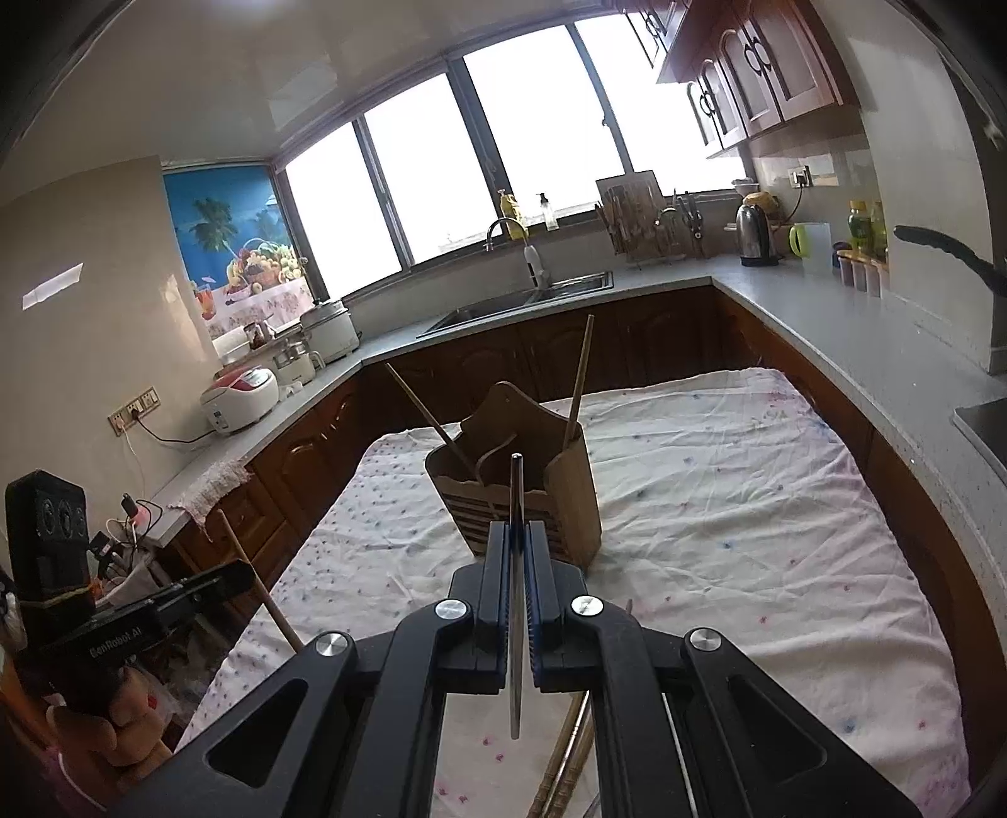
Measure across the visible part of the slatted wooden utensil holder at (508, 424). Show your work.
Physical size ≈ 19.6 cm
Opposite edges: (461, 427), (595, 552)
Apparent size = √((595 − 461)² + (552 − 427)²) = 183 px
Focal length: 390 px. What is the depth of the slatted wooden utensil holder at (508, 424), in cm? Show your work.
Distance = focal length × physical size / apparent size = 390 × 19.6 / 183 = 41.8 cm
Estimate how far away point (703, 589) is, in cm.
30.1
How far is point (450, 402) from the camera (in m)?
1.60
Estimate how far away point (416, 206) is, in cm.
189.9
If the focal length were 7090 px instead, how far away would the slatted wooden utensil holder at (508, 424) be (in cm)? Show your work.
Distance = focal length × physical size / apparent size = 7090 × 19.6 / 183 = 759.4 cm
